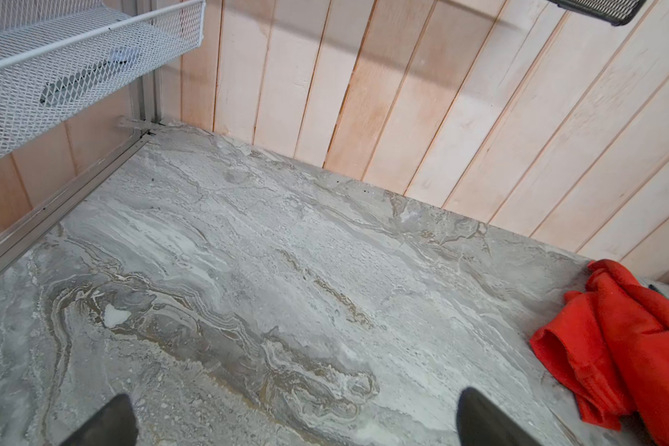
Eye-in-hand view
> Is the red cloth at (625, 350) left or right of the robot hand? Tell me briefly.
Right for the red cloth.
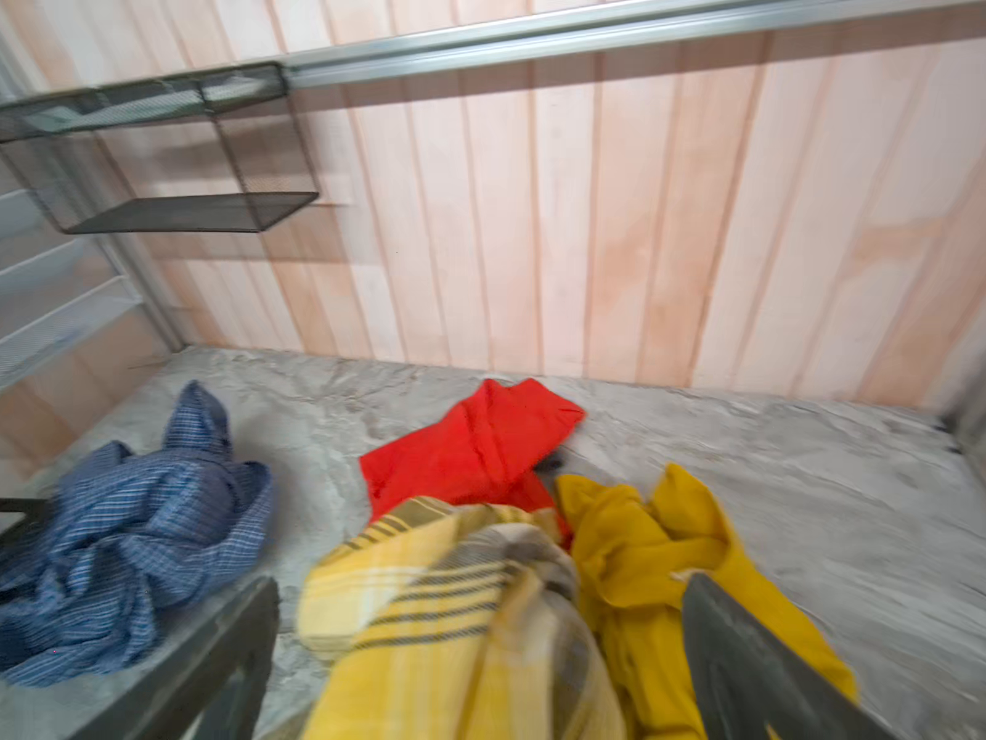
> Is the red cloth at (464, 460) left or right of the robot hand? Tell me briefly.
Left for the red cloth.
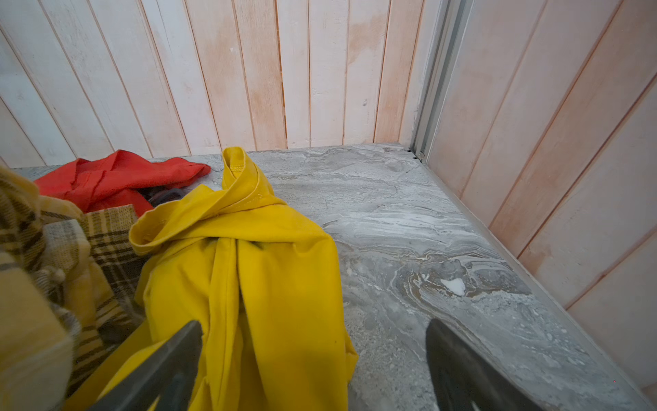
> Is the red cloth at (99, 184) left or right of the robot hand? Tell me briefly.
Left for the red cloth.
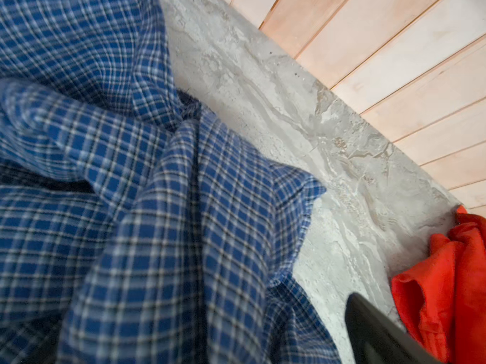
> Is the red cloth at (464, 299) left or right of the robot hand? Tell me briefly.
Right for the red cloth.
